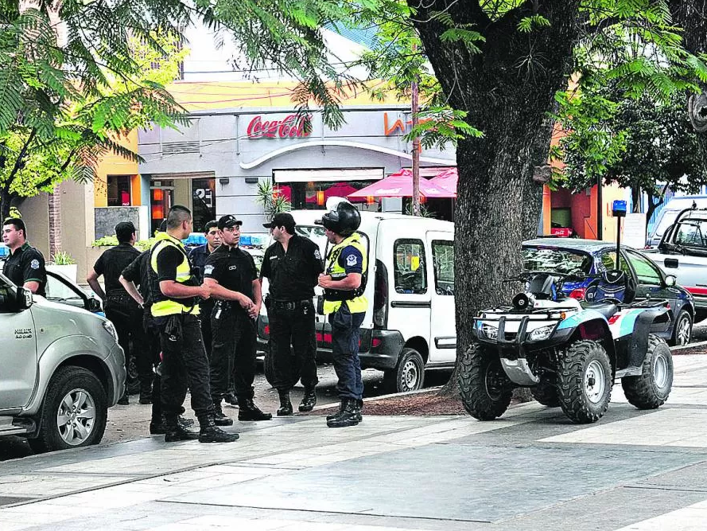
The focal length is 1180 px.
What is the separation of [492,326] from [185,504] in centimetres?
366

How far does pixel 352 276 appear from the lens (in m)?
10.3

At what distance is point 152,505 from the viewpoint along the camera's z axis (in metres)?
6.81

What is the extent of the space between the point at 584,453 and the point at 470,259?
11.2ft

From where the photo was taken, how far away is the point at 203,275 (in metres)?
12.0

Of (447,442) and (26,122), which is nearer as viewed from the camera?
(26,122)

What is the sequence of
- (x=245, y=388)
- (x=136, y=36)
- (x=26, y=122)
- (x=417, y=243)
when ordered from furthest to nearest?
(x=417, y=243)
(x=245, y=388)
(x=136, y=36)
(x=26, y=122)

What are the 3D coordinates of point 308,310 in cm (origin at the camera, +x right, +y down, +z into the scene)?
(-42, 43, 1120)

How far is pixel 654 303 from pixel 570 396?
1.79m

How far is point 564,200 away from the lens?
131ft

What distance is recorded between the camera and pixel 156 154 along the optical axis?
37263 millimetres

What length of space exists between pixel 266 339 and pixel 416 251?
2.07 meters

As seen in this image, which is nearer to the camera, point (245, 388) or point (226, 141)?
point (245, 388)

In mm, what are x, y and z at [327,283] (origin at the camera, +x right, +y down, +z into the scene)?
(-229, 159, 10281)

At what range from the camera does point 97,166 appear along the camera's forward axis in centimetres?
861

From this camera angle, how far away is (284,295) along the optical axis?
1116 cm

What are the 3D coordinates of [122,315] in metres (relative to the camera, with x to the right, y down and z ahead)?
(-2.46, 0.53, 12.55)

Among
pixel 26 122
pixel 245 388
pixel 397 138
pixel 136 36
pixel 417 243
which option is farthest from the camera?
pixel 397 138

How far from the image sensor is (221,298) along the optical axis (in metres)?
10.3

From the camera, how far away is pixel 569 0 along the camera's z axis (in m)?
10.8

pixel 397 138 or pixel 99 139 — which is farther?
pixel 397 138

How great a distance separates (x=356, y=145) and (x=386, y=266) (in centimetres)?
2350

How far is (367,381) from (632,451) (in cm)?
679
